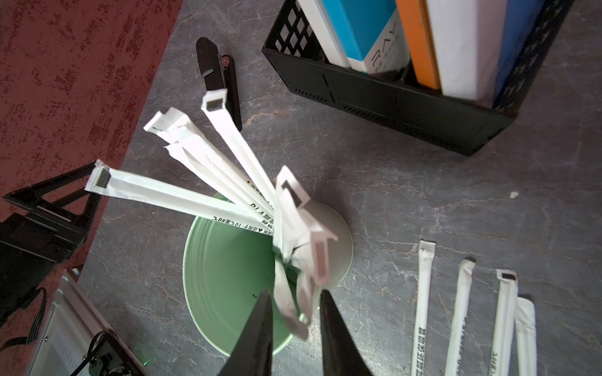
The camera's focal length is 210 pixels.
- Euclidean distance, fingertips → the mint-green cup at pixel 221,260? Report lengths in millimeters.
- about 115 mm
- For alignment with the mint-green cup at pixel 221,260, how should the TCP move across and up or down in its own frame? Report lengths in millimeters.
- 68 mm to the left, 53 mm down
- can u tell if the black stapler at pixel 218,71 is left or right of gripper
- left
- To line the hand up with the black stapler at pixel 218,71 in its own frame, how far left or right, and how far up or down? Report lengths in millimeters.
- 132 mm to the left, 88 mm up
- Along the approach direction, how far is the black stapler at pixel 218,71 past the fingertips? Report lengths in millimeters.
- about 322 mm
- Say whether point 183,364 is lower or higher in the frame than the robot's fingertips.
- lower
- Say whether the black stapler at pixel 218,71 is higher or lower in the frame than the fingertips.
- higher
